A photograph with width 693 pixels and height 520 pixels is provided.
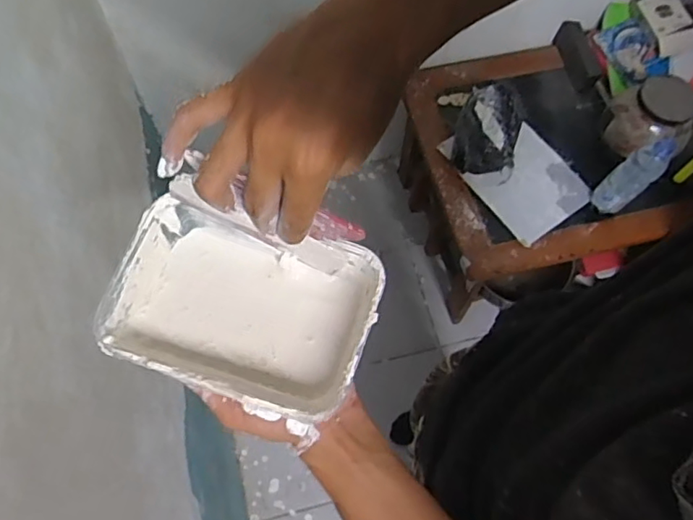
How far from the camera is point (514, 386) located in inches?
17.77

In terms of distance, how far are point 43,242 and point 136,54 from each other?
65.6cm

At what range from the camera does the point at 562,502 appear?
333 mm

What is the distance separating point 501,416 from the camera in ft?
1.474

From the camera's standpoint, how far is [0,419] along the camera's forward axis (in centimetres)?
39.6

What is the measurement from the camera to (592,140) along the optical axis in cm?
130.3

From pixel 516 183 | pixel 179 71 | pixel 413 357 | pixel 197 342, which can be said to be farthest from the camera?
pixel 413 357

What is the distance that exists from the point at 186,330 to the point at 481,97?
100.2 cm

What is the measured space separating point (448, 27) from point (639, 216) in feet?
3.502

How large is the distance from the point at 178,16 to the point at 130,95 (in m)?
0.174

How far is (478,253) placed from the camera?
3.911 feet

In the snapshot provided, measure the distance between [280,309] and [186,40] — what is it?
84.6 cm

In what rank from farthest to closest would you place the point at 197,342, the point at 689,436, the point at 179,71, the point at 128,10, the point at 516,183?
1. the point at 516,183
2. the point at 179,71
3. the point at 128,10
4. the point at 197,342
5. the point at 689,436

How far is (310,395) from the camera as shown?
1.305ft

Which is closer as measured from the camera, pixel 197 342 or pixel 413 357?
pixel 197 342

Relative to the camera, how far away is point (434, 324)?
1.550m

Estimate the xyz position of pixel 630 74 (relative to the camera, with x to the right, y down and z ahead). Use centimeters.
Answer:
(65.1, -42.5, 132.9)

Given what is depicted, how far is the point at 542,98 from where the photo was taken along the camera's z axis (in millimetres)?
1278

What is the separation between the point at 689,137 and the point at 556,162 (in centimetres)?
26.2

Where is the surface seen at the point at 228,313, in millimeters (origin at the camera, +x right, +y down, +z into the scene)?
(-86, 39, 422)

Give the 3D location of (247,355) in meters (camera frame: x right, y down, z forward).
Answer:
(-0.070, 0.068, 0.409)

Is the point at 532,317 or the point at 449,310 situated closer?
the point at 532,317

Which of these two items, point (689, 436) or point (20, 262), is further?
point (20, 262)
